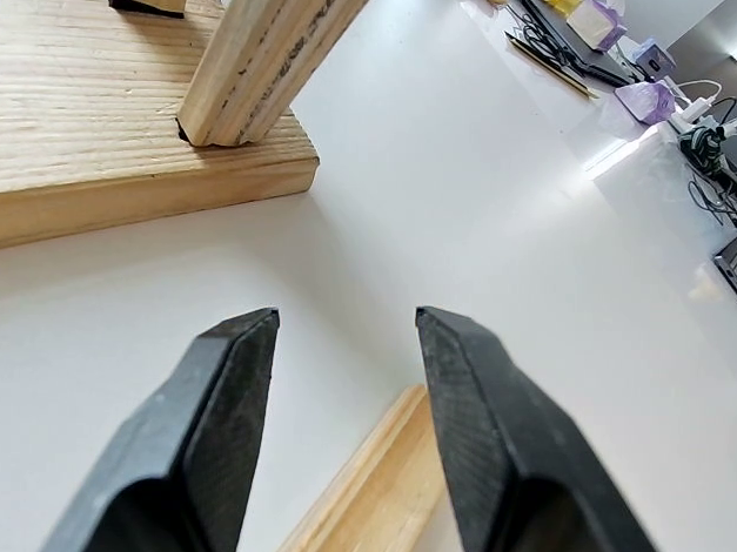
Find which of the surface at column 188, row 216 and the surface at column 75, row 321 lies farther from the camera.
surface at column 188, row 216

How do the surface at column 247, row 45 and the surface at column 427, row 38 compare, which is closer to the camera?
surface at column 247, row 45

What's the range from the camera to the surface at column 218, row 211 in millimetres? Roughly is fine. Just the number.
170

